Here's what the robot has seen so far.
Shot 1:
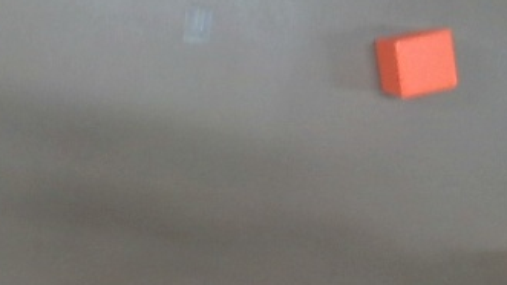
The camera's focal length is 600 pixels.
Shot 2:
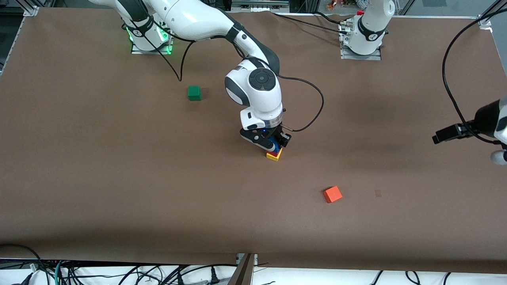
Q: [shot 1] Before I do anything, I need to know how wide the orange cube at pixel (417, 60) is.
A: ~2.5 inches
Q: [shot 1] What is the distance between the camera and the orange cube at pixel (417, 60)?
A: ~19.8 inches
